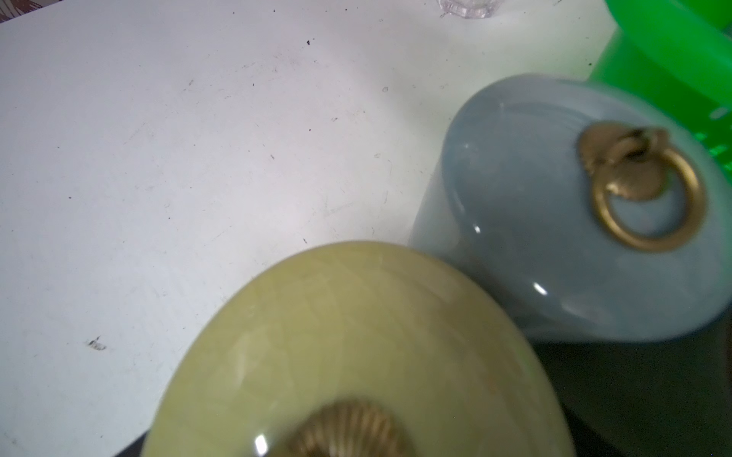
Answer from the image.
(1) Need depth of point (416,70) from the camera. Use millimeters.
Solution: ~207 millimeters.
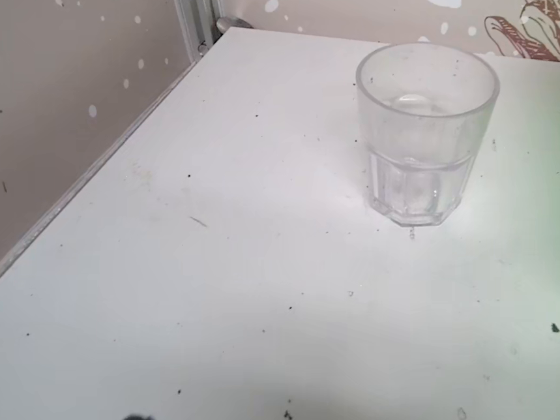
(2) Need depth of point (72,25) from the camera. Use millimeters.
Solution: ~390 millimeters.
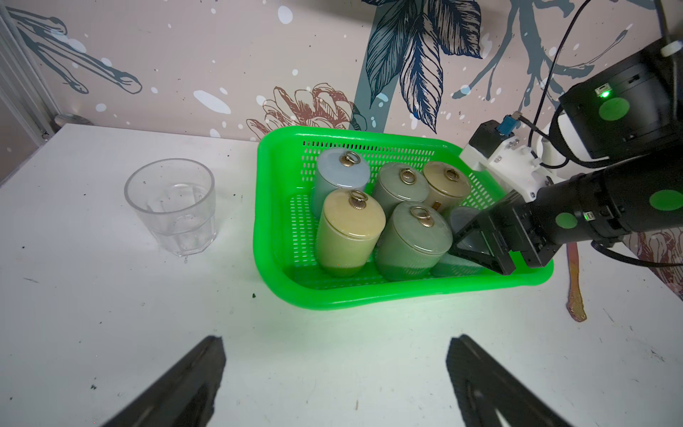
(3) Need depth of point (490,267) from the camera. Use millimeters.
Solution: ~261 millimeters.
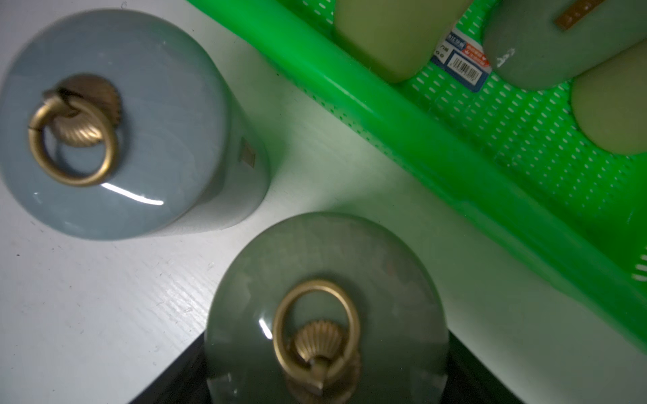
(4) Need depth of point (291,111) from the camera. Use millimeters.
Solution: ~165 millimeters.
